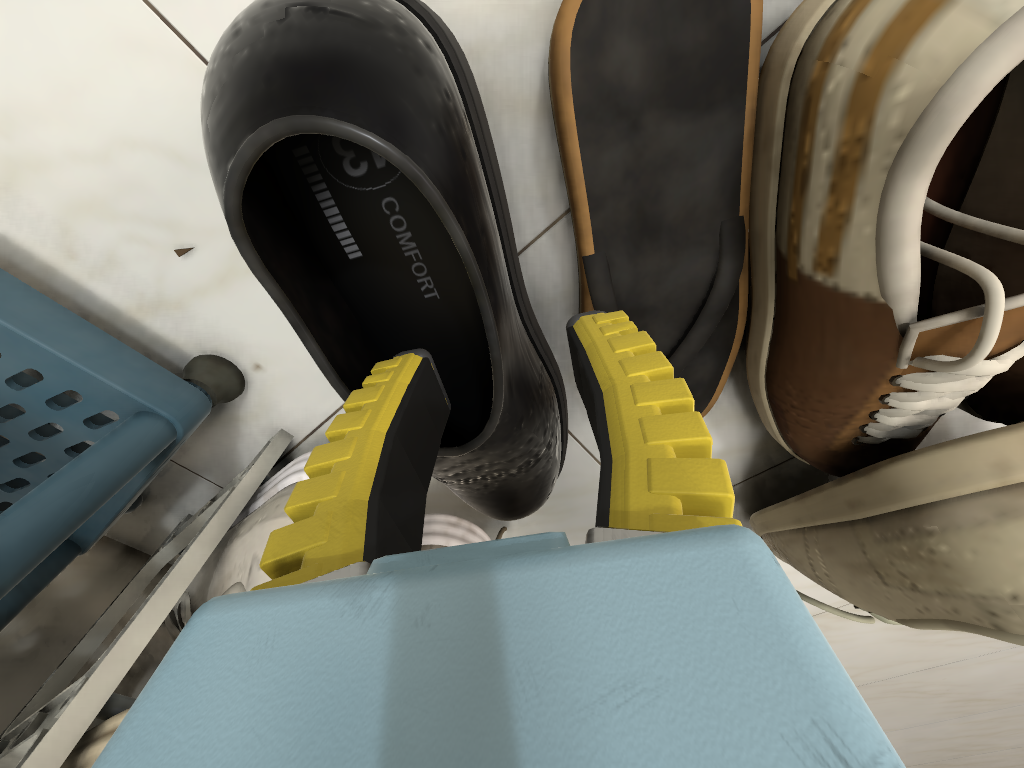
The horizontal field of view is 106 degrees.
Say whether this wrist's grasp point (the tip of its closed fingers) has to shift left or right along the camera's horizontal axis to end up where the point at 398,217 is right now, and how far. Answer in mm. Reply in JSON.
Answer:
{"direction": "left", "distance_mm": 49}

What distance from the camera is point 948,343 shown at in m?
0.157

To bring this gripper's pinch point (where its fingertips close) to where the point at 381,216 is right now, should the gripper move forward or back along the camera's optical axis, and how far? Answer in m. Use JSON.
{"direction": "forward", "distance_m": 0.034}

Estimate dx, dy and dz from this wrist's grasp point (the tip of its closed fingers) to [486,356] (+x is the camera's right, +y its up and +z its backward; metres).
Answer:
(-0.013, 0.012, -0.090)

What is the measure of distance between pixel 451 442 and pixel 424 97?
206 millimetres

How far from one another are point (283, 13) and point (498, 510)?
0.806 feet

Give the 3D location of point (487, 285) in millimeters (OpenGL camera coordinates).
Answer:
(-9, 37, -144)

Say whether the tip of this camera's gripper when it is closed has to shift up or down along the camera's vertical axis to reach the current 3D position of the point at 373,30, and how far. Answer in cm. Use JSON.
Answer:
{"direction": "up", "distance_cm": 9.8}

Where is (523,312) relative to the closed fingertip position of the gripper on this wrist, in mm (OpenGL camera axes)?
(9, 35, -69)

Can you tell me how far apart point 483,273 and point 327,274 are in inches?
3.75

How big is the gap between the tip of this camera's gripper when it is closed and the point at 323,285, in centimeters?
10.9

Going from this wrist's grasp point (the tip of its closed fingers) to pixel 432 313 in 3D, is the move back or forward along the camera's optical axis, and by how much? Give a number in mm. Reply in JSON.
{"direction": "forward", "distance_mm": 69}

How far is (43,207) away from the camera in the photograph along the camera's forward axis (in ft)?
0.769

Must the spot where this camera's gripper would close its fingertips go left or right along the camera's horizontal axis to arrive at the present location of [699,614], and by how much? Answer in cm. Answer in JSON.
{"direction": "right", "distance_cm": 2.2}

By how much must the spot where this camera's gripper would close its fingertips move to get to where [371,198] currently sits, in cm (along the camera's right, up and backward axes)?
(-6.0, 7.8, -3.0)

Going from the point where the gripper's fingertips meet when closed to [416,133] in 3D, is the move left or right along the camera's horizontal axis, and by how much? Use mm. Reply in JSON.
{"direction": "left", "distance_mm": 25}

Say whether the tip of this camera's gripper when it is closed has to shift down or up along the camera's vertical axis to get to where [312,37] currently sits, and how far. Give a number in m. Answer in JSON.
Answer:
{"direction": "up", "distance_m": 0.092}

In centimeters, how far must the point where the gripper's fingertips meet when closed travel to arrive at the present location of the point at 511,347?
3.7

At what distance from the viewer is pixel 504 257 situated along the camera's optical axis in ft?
0.619

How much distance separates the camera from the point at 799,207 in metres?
0.170
